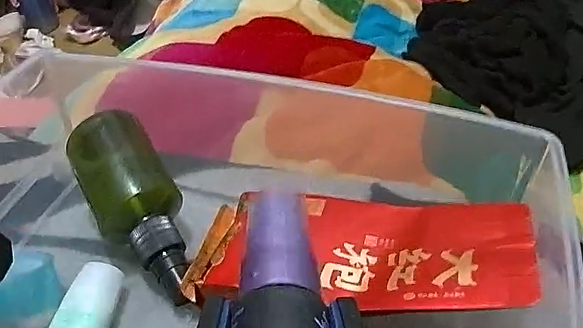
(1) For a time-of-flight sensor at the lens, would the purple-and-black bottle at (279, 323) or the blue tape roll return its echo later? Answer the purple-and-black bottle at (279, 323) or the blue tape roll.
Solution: the blue tape roll
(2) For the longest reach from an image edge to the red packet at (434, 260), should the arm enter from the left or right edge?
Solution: left
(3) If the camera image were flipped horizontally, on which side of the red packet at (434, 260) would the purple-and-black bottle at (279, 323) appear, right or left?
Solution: right
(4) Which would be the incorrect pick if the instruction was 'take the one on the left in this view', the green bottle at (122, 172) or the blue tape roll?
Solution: the green bottle
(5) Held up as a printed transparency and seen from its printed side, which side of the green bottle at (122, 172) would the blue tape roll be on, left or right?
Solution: left
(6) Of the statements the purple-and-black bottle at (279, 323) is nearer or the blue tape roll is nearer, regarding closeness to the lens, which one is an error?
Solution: the blue tape roll is nearer
